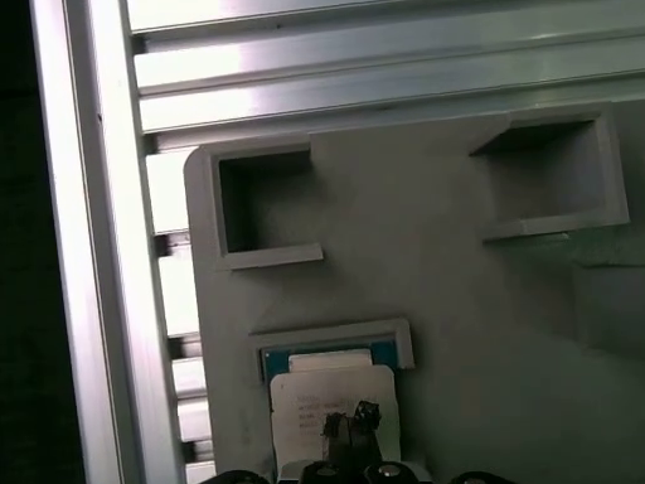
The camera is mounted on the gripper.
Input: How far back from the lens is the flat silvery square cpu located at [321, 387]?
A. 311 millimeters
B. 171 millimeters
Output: B. 171 millimeters
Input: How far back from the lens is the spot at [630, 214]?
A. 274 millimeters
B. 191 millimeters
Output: B. 191 millimeters
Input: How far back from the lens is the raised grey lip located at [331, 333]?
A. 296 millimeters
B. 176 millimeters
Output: B. 176 millimeters
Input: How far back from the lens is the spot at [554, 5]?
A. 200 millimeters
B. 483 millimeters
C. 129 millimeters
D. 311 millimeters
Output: A. 200 millimeters
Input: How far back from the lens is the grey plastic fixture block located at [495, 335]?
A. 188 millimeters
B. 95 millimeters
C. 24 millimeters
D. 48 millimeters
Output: A. 188 millimeters
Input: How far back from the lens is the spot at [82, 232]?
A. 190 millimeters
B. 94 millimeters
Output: A. 190 millimeters
